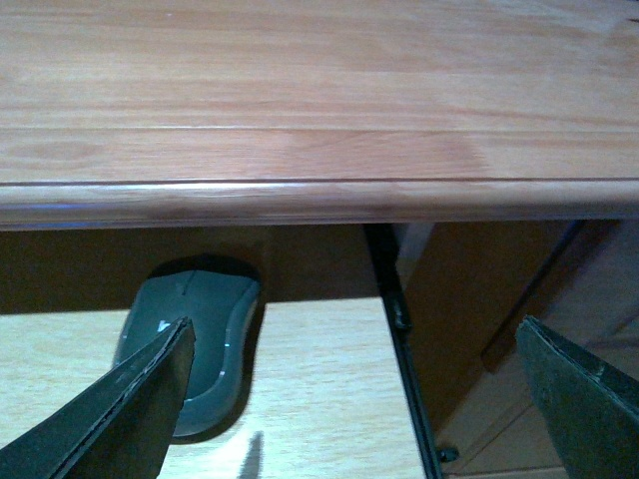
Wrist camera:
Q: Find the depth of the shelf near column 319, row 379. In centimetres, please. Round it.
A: It's roughly 19 cm from the lens.
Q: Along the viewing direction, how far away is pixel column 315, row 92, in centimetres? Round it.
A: I'd estimate 22 cm.
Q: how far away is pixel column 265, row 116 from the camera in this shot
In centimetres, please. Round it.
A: Depth: 20 cm.
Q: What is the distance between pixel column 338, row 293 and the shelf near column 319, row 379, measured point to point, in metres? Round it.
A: Somewhere around 0.05 m.
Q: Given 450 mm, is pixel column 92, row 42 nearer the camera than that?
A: yes
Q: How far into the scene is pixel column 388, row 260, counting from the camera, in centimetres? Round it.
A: About 24 cm.
